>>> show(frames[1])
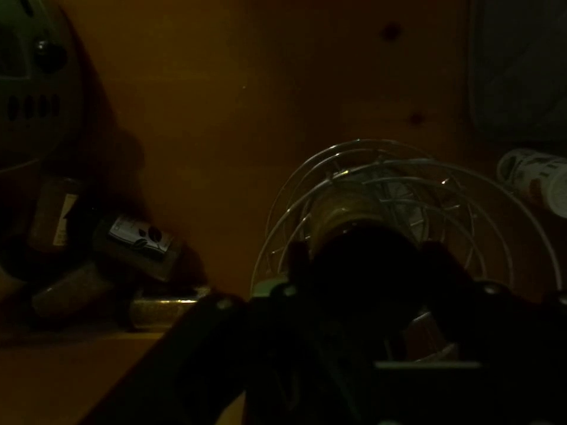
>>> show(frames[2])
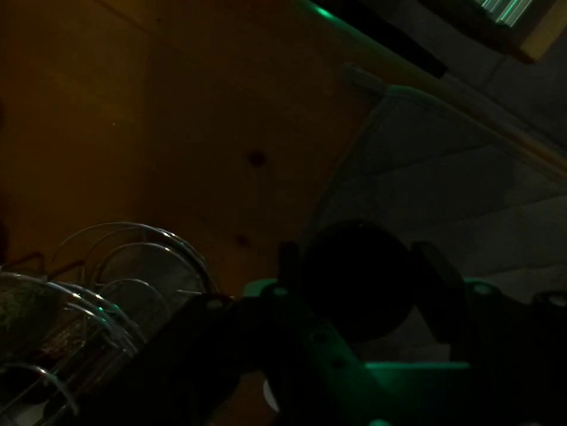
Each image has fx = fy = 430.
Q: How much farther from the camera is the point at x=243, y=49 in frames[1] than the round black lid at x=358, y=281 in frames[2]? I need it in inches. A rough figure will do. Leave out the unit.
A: 9
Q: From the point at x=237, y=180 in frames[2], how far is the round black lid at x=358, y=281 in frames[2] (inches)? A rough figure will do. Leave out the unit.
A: 10
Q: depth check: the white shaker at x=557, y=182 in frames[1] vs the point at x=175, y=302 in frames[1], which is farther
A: point at x=175, y=302 in frames[1]
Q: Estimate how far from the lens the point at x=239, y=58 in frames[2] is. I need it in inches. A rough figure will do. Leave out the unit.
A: 14
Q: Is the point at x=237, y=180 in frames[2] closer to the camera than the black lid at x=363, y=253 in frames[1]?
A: Nope
